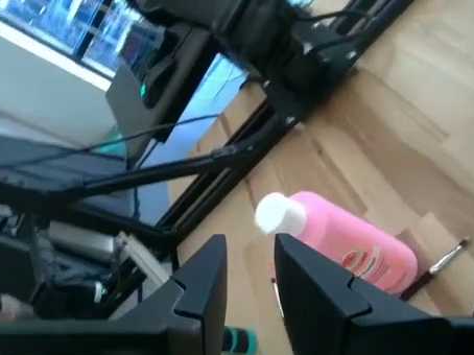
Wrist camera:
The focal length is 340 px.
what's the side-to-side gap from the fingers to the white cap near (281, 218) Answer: About 0.025 meters right, I think.
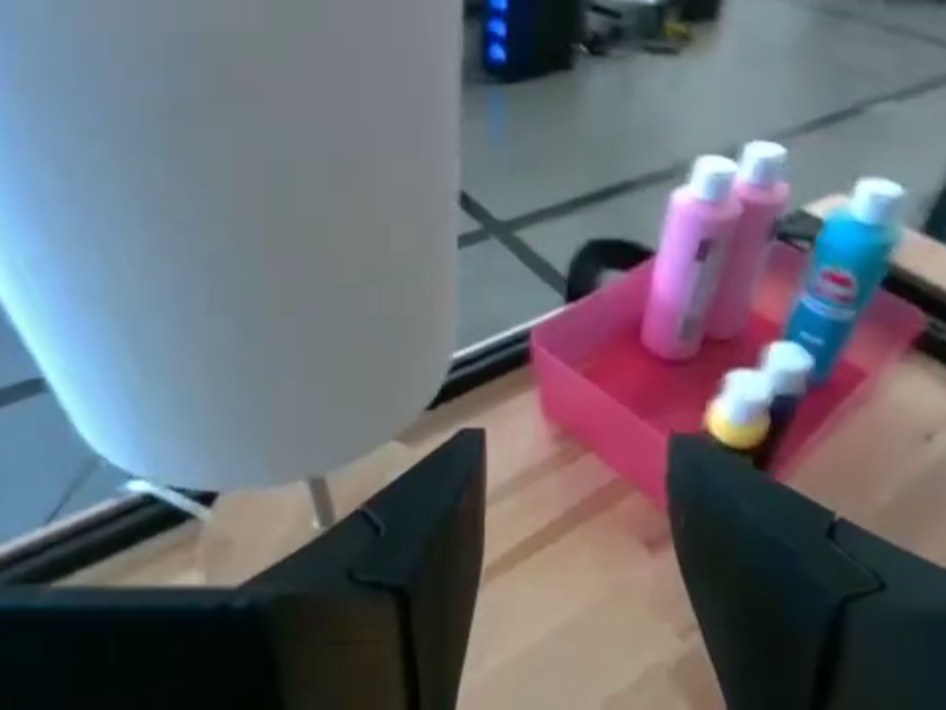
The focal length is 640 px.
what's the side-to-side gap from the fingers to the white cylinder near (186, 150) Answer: About 0.084 meters left, I think.
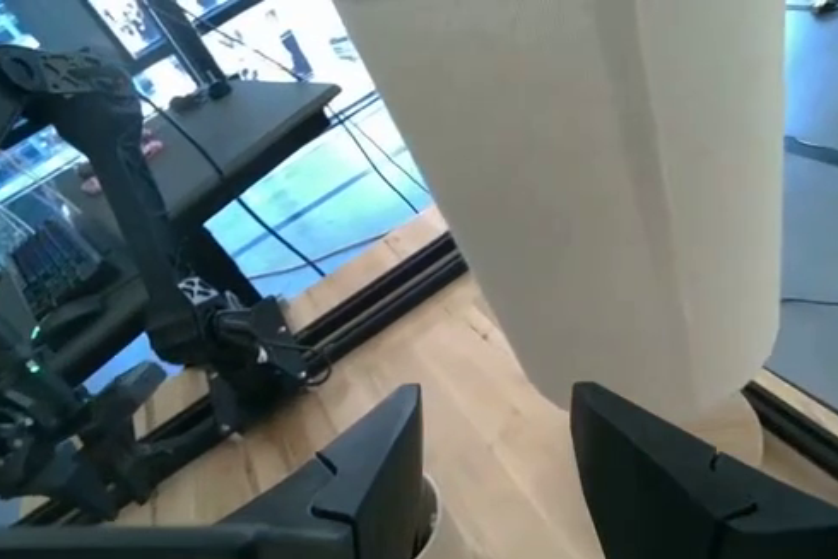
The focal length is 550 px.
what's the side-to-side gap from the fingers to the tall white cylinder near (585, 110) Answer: About 0.029 meters right, I think.
